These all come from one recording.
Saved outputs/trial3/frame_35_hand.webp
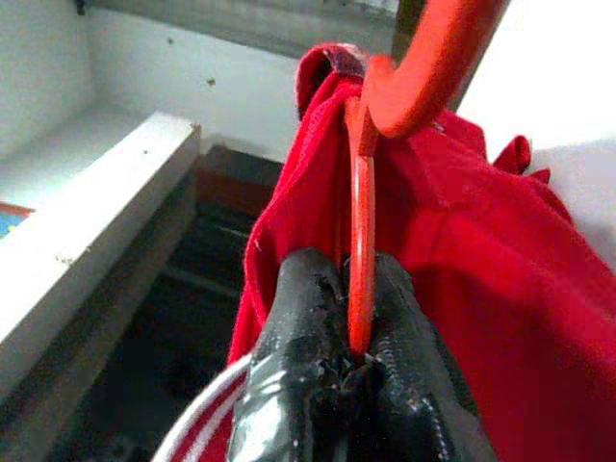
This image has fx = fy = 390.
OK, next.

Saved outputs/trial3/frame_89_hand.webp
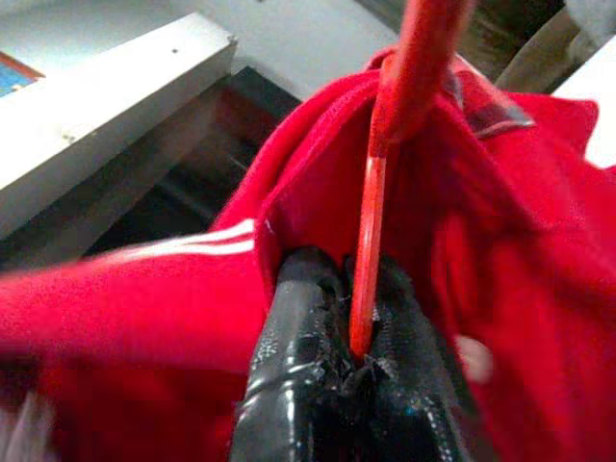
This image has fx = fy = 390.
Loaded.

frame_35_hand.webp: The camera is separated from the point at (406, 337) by 6.2 centimetres.
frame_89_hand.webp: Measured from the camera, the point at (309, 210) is 9.6 centimetres away.
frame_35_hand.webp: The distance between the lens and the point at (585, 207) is 23.1 centimetres.
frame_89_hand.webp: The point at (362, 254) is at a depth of 7.3 centimetres.
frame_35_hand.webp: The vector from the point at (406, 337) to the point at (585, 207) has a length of 22.6 centimetres.
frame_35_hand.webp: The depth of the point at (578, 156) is 25.4 centimetres.
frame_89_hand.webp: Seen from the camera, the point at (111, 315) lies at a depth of 9.1 centimetres.
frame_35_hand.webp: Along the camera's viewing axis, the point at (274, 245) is 9.5 centimetres out.
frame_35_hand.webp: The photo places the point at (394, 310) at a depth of 6.7 centimetres.
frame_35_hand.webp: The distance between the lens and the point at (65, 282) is 101.7 centimetres.
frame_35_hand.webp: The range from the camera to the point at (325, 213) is 10.4 centimetres.
